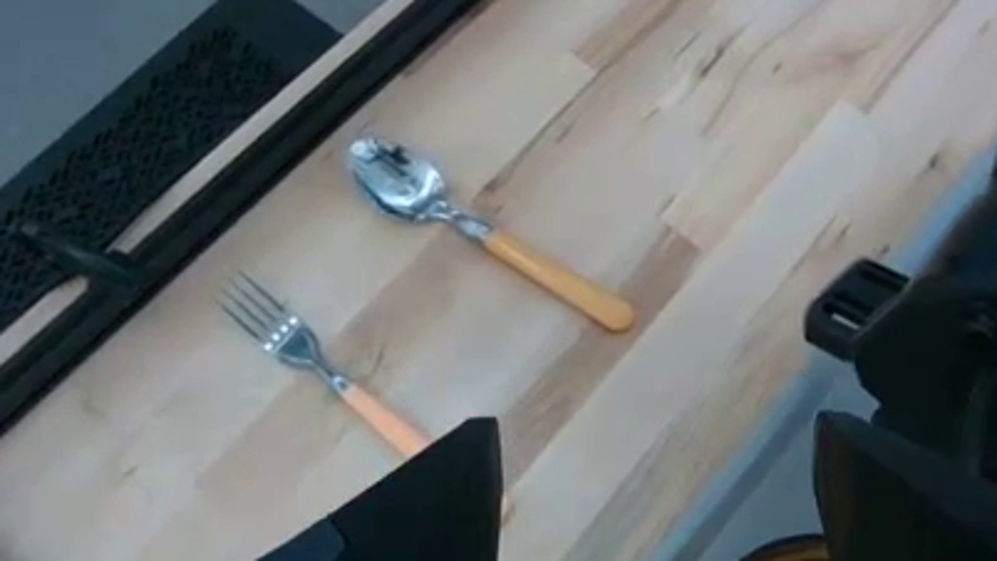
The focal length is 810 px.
Gripper stays still; the fork at (254, 306) moves. Left or right in the image to align?
A: right
B: left
A
Considering only straight-line distance, is the spoon at (395, 177) more than 27 centimetres from the gripper's fingertips?
A: Yes
B: No
A
If the camera-carrying gripper advances 60 centimetres, do the fingertips stop short of the point even with the fork at (254, 306)?
A: No
B: Yes
A
can you tell me if the spoon at (395, 177) is down or up from the fork at (254, 306) in the picture?
A: down
B: up
B
